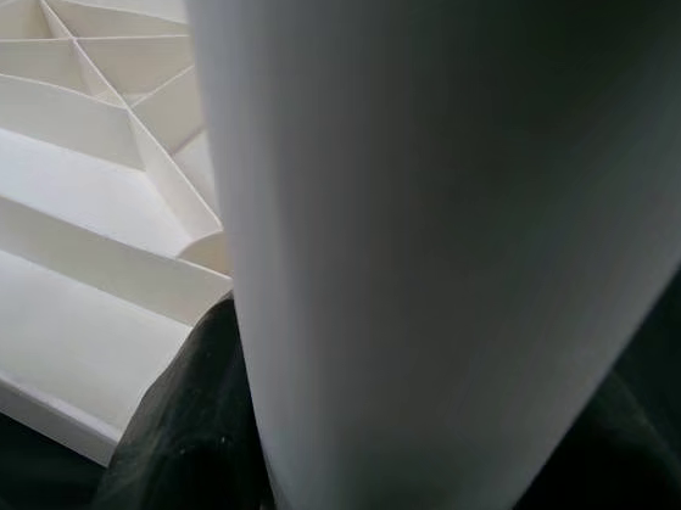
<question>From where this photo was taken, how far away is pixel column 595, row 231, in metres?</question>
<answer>0.043 meters</answer>
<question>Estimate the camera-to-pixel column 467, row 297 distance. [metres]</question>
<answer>0.047 meters</answer>
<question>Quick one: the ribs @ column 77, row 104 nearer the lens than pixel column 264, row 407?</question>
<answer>no</answer>
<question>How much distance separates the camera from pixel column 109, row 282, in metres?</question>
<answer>0.157 meters</answer>
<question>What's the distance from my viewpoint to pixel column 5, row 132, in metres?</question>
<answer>0.204 meters</answer>
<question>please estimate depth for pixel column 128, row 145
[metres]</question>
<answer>0.197 meters</answer>
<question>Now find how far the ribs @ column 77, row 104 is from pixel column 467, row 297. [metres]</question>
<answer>0.208 meters</answer>
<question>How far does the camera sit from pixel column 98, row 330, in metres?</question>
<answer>0.148 meters</answer>
